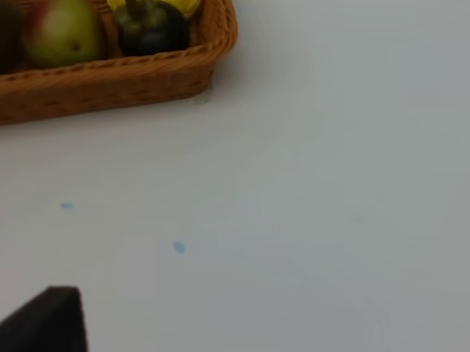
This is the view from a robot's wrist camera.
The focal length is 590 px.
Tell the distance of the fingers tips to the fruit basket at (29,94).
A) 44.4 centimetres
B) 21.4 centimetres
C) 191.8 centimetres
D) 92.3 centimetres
A
